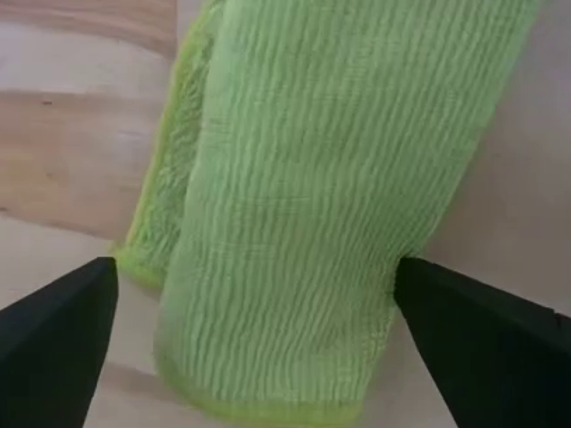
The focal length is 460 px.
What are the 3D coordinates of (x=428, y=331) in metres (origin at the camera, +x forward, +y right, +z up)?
(0.101, 0.030, -0.025)

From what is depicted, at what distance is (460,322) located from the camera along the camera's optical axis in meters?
0.09

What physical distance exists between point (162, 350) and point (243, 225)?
1.61 inches

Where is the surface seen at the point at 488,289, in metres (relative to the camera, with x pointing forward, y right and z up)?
(0.093, 0.039, -0.015)

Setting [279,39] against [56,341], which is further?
[279,39]

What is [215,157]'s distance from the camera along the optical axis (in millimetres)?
106

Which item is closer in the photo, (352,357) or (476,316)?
(476,316)

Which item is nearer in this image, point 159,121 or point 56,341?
point 56,341

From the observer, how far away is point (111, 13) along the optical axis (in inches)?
4.73

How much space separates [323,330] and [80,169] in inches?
3.41

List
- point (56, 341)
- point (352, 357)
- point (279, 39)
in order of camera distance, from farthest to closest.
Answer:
point (352, 357) > point (279, 39) > point (56, 341)

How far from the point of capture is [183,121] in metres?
0.12

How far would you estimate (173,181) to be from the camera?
0.12 m

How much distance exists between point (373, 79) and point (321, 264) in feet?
0.14

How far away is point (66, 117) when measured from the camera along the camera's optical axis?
132 millimetres

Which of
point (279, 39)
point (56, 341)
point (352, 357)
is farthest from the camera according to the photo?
point (352, 357)

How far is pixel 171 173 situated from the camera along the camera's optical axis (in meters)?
0.12

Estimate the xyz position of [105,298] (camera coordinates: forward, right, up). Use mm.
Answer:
(90, -37, -17)

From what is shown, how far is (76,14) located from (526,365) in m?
0.14

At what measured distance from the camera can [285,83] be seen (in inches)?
3.92

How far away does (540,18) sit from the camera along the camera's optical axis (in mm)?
95

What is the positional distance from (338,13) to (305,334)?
0.245 ft

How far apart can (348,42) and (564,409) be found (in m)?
0.07
